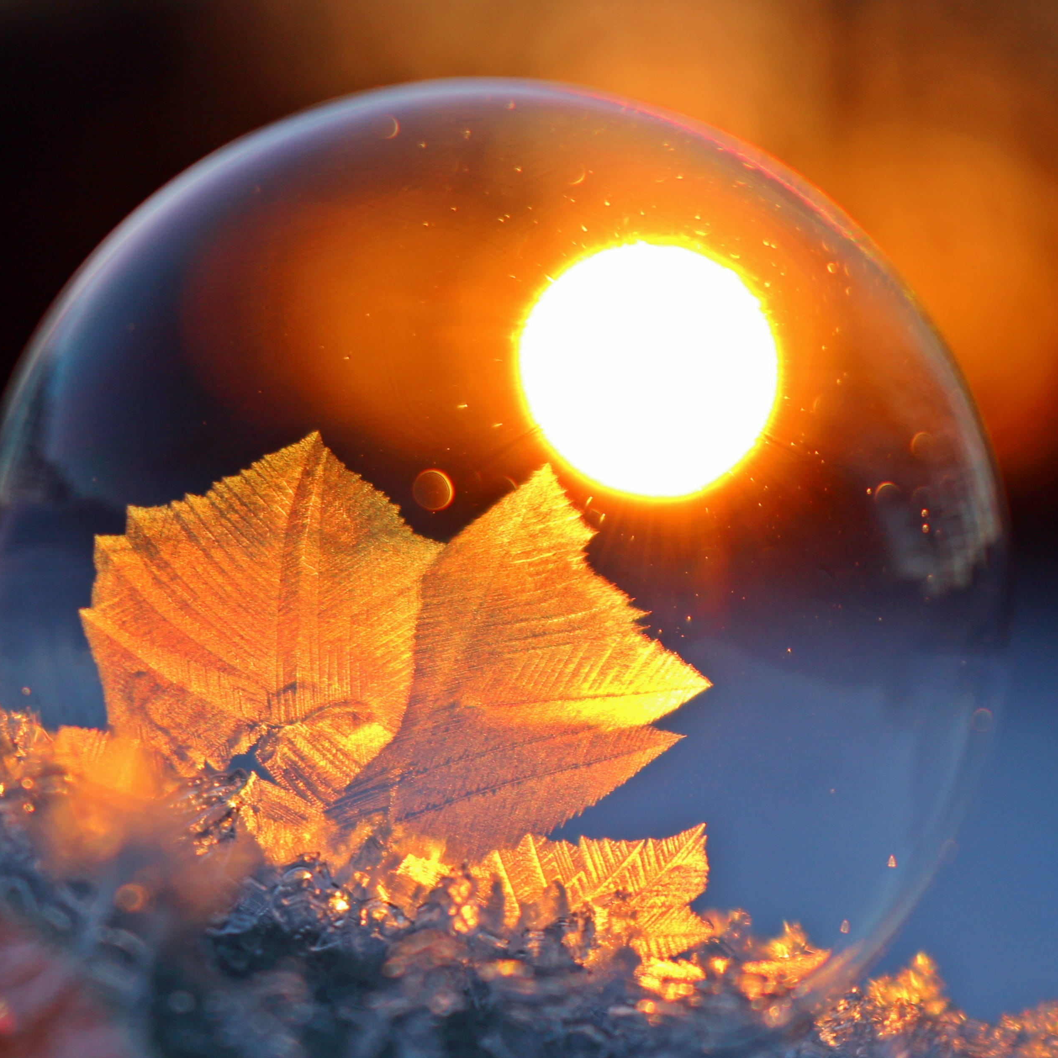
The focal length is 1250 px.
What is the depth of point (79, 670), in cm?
5.4
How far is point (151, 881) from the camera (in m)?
0.050
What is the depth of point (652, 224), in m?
0.054
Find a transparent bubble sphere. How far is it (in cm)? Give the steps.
Pixel: (518, 502)
Endpoints: (25, 366), (995, 637)
Span in pixels = sqrt((995 - 25)^2 + (637 - 366)^2) = 1007 px
Physical span: about 4.3 cm
Depth = focal length * physical span / span in pixels = 1250 * 4.3 / 1007 = 5.3 cm
